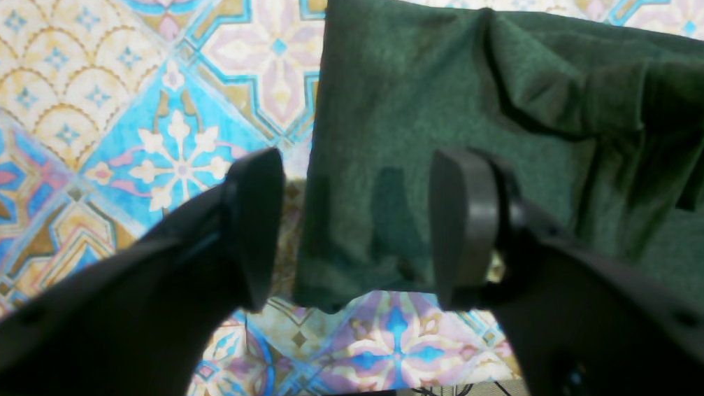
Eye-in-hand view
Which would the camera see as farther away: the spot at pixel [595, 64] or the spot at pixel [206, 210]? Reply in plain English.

Between the spot at pixel [595, 64] and the spot at pixel [206, 210], the one lying at greater depth is the spot at pixel [595, 64].

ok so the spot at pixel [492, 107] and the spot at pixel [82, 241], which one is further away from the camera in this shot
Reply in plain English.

Of the spot at pixel [492, 107] and the spot at pixel [82, 241], the more remote from the camera is the spot at pixel [82, 241].

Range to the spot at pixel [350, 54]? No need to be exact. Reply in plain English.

From the lens, the spot at pixel [350, 54] is about 0.21 m away.

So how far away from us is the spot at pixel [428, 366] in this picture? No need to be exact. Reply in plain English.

The range from the camera to the spot at pixel [428, 366] is 0.25 m.

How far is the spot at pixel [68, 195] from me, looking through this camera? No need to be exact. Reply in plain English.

In camera coordinates, the spot at pixel [68, 195] has a depth of 0.23 m.

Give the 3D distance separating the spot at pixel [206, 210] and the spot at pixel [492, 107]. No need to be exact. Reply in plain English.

The 3D distance between the spot at pixel [206, 210] and the spot at pixel [492, 107] comes to 0.17 m.

